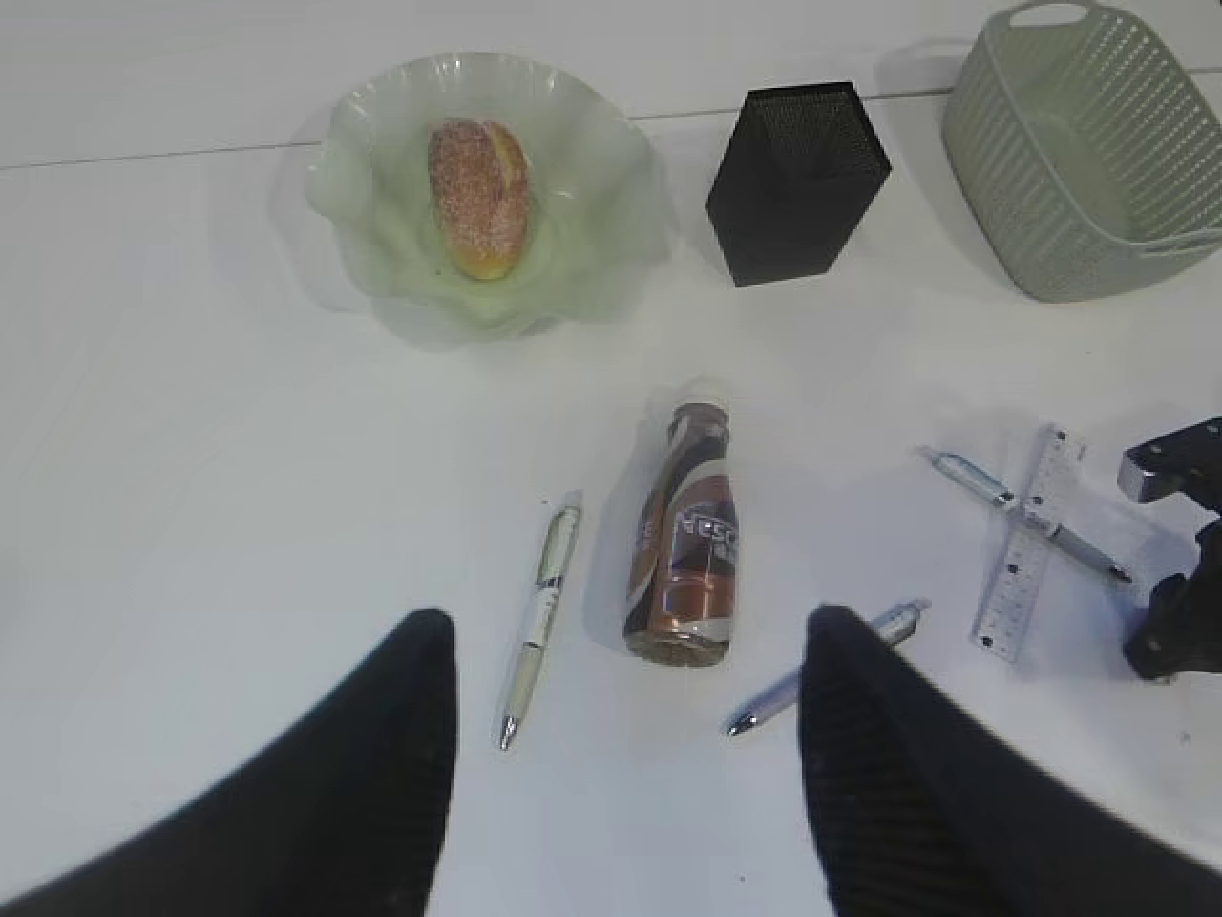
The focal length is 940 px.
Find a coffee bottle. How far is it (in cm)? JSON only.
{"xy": [684, 562], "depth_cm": 49.0}
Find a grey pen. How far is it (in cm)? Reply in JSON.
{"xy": [562, 533], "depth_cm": 53.7}
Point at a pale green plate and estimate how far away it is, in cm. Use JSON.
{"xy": [600, 211], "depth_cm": 62.8}
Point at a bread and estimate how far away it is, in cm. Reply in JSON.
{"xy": [478, 163], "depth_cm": 56.9}
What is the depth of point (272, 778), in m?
0.080
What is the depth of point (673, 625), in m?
0.475
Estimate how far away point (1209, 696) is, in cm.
56.7
